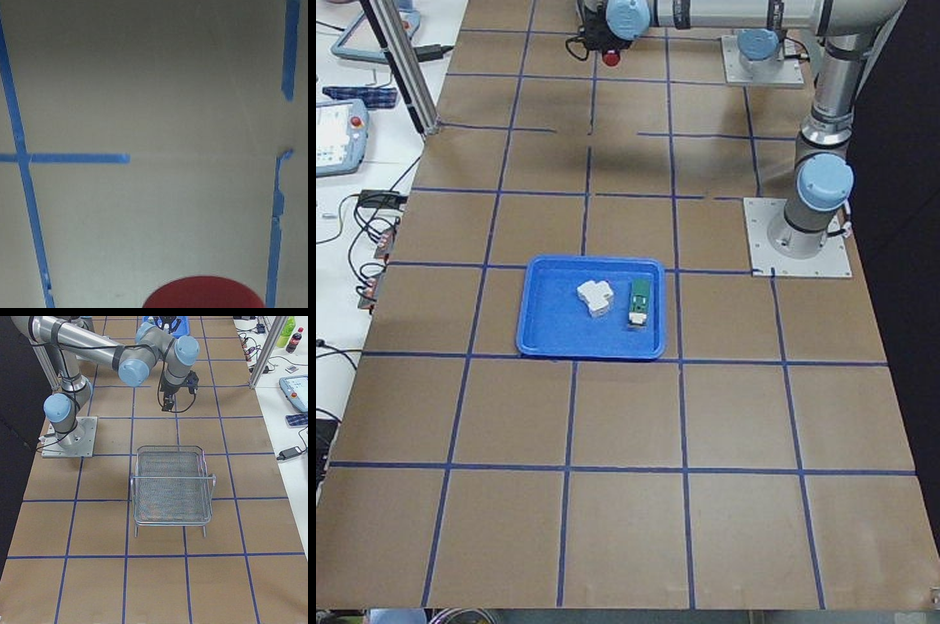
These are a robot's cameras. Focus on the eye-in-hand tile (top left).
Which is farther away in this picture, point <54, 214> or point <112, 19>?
Point <54, 214>

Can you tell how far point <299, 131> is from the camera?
0.384 meters

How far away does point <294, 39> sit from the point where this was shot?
0.356 meters

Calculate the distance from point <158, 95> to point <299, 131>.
0.123 meters

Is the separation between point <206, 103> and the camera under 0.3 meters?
No

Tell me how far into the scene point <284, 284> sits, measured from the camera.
0.448 meters

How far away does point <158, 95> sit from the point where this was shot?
0.388 meters

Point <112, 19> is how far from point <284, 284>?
0.300 meters

